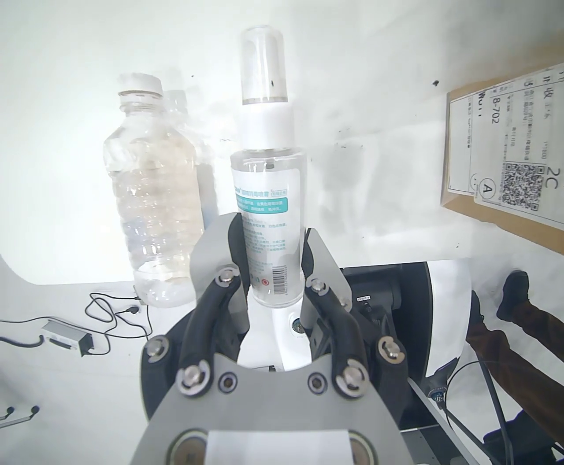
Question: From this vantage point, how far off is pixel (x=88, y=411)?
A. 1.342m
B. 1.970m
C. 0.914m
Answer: A

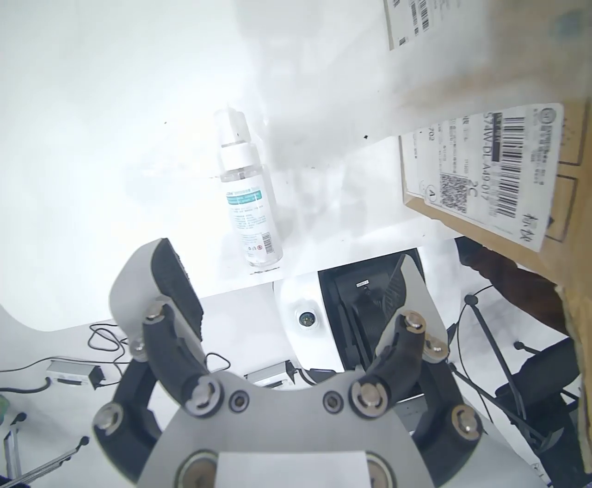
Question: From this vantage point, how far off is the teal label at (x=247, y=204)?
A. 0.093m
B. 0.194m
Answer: B

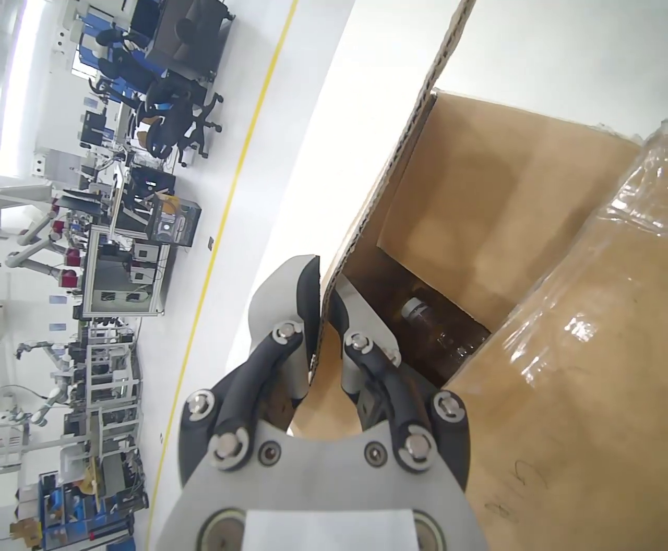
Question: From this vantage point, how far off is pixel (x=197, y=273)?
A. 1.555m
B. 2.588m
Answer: B

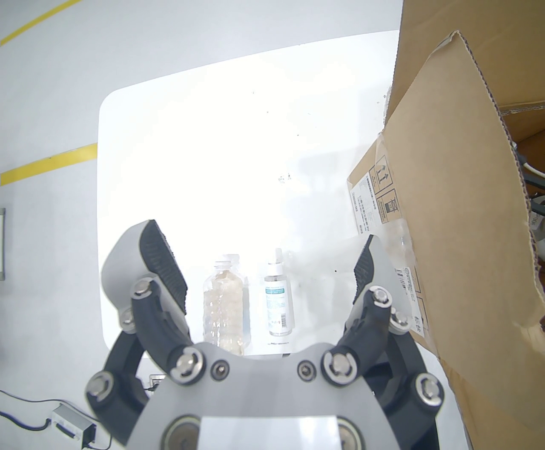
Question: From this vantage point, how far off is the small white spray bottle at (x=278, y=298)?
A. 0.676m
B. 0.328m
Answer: B

